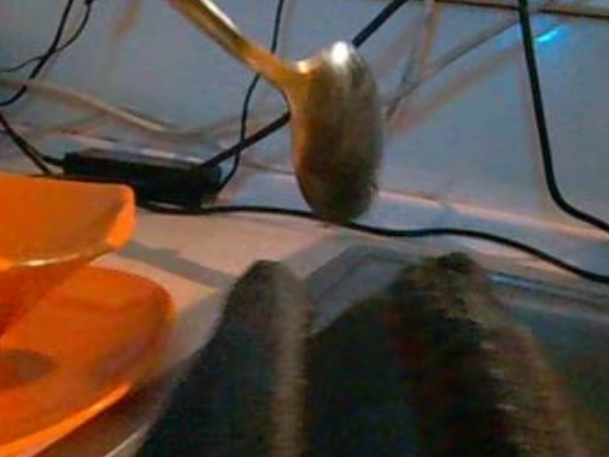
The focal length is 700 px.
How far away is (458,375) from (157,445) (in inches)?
1.26

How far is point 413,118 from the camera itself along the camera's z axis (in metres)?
0.585

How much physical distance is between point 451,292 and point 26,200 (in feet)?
0.903

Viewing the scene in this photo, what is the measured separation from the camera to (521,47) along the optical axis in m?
0.547

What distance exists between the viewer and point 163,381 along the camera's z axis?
27.5 centimetres

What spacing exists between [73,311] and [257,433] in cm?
26.3

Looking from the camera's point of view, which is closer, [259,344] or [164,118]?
[259,344]

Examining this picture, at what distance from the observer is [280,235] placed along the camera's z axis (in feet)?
1.804

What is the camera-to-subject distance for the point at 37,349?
0.902 ft

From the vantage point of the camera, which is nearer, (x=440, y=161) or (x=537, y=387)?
(x=537, y=387)

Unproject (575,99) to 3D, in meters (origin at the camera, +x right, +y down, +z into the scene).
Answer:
(0.212, -0.101, 0.535)

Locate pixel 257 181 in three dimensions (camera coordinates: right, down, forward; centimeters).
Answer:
(-4.2, -4.2, 62.9)

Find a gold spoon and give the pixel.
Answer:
[335,137]

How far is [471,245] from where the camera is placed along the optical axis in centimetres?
56.6

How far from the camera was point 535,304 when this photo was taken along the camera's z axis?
47.9cm

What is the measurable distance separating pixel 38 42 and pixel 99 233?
51.6cm

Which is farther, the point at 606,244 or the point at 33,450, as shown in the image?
the point at 606,244

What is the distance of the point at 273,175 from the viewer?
2.064ft
